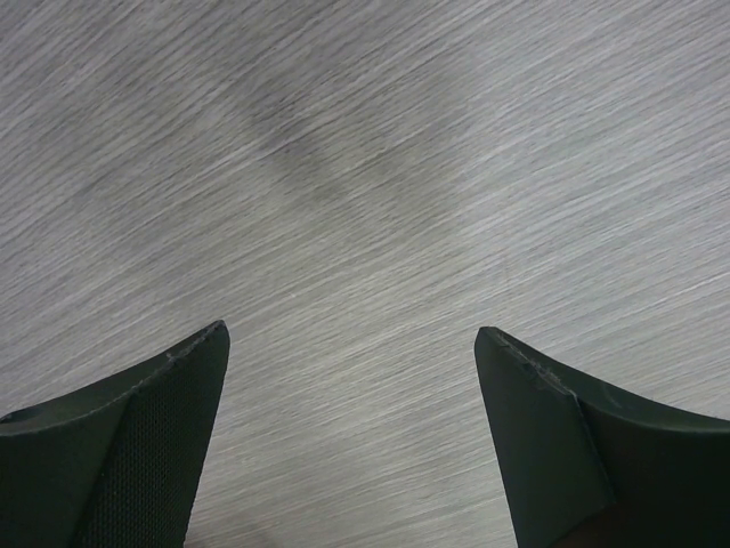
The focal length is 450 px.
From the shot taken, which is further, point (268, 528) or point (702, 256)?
point (268, 528)

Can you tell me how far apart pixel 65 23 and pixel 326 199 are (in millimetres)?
124

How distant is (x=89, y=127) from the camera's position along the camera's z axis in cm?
19.3

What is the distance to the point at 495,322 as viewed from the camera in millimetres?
233

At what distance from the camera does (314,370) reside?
0.825 feet

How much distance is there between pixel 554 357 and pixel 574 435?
0.565 ft

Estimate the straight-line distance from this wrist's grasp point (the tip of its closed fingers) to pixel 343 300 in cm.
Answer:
8.1

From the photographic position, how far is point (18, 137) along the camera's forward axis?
0.196 meters

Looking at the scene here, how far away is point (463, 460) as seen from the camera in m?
0.282

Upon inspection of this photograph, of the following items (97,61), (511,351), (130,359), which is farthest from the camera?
(130,359)

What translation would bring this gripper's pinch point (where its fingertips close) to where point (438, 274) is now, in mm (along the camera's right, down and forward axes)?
(39, -19, 72)

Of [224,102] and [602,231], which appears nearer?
[224,102]

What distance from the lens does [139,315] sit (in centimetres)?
23.8

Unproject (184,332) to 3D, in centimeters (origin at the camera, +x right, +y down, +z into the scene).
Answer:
(-9.9, 3.1, 24.3)

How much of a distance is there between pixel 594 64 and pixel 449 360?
0.154m

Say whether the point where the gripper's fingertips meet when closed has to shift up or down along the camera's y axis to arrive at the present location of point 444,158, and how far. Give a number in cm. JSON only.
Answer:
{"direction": "up", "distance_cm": 7.0}

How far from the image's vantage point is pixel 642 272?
21.8cm

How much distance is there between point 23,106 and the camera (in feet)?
0.625

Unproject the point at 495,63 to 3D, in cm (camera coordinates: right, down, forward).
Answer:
(5.2, -8.5, 17.7)

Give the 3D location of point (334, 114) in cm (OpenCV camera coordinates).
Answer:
(-1.3, -6.8, 18.8)

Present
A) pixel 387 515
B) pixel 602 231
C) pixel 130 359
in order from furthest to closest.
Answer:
pixel 387 515, pixel 130 359, pixel 602 231

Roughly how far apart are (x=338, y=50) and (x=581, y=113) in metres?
0.103

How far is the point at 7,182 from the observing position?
0.676 feet

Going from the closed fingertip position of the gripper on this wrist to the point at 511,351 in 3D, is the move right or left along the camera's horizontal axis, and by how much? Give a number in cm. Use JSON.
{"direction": "right", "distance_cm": 4.2}

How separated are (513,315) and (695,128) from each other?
11.3 cm

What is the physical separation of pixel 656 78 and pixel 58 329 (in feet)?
1.027

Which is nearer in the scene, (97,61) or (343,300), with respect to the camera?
(97,61)
